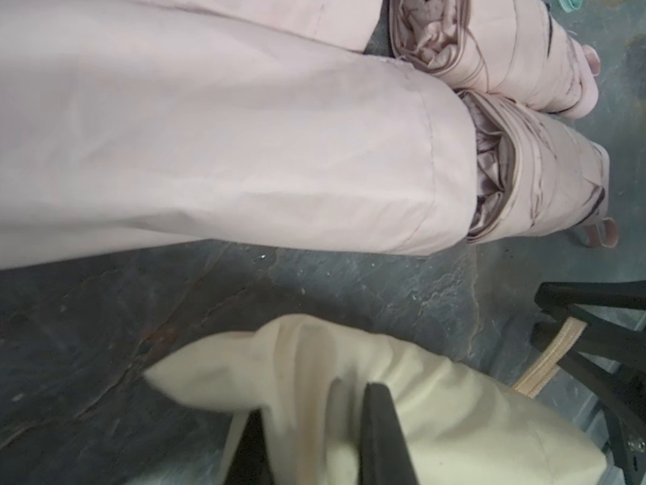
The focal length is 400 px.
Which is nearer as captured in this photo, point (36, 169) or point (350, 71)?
point (36, 169)

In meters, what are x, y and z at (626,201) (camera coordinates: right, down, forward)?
(0.269, -0.036, 0.361)

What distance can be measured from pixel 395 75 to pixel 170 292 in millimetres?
105

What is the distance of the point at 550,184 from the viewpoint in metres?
0.179

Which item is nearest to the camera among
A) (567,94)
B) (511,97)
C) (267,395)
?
(267,395)

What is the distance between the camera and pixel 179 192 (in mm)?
87

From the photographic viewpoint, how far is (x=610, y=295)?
0.207m

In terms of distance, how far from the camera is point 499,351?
0.775 ft

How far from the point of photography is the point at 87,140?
77 mm

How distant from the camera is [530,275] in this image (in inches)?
10.19

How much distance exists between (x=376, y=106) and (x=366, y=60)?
28 millimetres

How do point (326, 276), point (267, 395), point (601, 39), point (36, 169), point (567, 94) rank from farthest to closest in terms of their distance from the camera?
point (601, 39) > point (567, 94) > point (326, 276) > point (267, 395) > point (36, 169)

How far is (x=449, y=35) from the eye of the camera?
0.524 ft

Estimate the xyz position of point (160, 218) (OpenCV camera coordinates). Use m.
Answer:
(-0.036, -0.005, 0.089)

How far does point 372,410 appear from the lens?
0.090 meters

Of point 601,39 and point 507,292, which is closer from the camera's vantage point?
point 507,292

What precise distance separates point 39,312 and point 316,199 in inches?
3.08

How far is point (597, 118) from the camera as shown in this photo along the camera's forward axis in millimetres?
331

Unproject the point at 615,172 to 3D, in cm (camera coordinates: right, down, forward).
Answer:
(25.1, -5.9, 34.7)

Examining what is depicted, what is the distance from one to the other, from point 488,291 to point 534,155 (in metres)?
0.085

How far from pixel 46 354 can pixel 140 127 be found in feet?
0.216

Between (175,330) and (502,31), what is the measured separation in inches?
6.70

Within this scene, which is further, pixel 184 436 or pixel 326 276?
pixel 326 276
